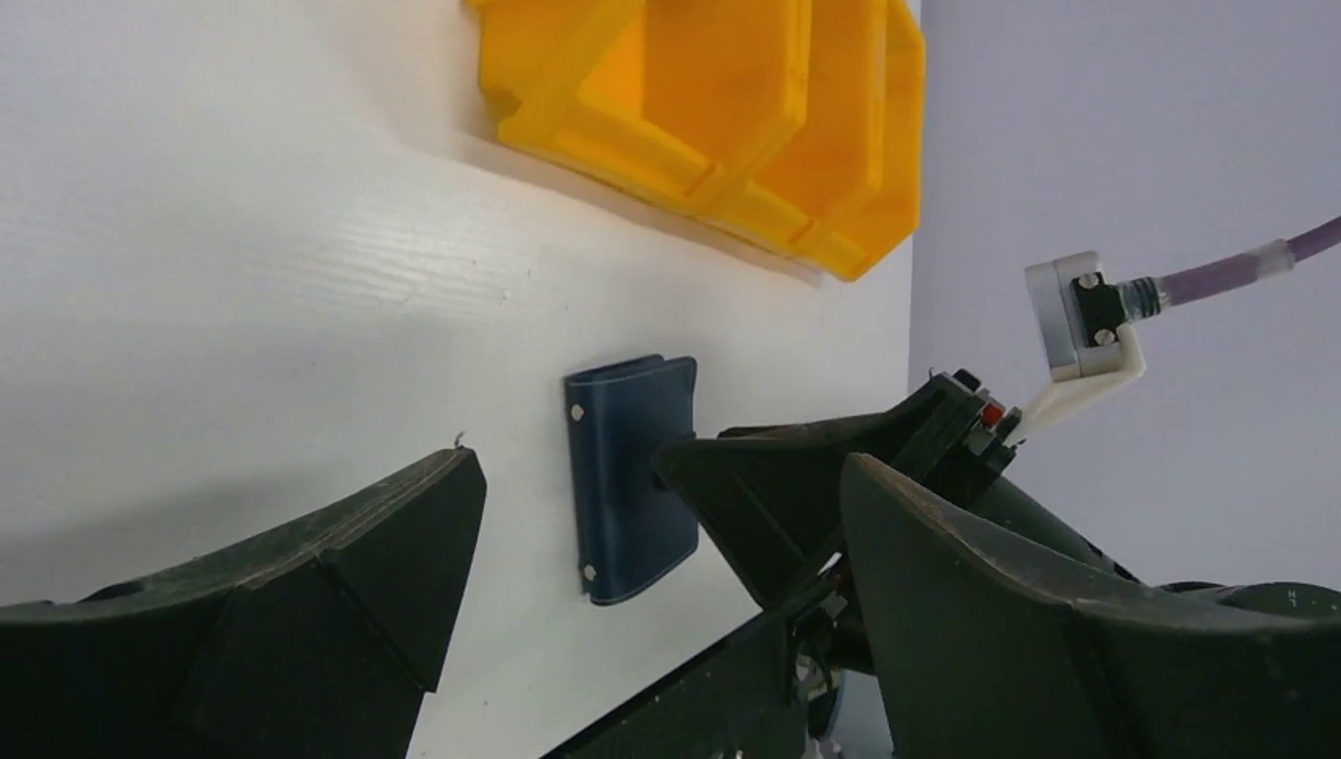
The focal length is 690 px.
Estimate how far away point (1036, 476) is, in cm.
77.7
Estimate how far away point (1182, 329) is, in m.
0.708
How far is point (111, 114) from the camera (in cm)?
15.5
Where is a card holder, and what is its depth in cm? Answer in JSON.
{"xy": [630, 476], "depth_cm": 30.8}
